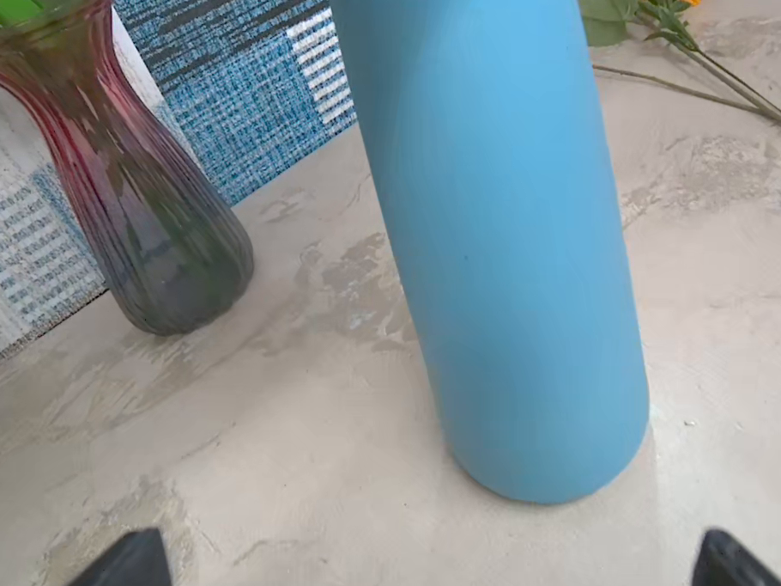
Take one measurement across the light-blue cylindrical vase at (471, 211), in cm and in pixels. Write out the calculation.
Physical size ≈ 7.9 cm
Edge pixels: (387, 232), (612, 178)
Apparent size = sqrt((612 - 387)^2 + (232 - 178)^2) = 231 px
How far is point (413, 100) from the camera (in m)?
0.165
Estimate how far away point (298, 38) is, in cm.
61.4
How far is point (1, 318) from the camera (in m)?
0.501
